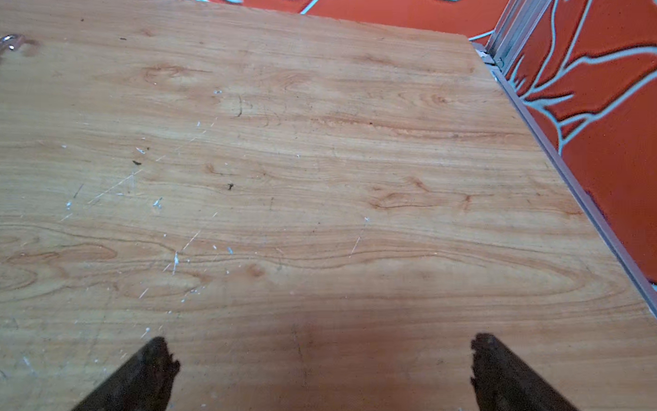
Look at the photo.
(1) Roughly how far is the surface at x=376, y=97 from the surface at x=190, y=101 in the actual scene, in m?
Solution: 0.177 m
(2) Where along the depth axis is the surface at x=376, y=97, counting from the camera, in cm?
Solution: 31.3 cm
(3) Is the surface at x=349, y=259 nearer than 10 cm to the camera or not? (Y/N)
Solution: N
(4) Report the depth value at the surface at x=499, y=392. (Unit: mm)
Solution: 88 mm
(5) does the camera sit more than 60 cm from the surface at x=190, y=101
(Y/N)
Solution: N
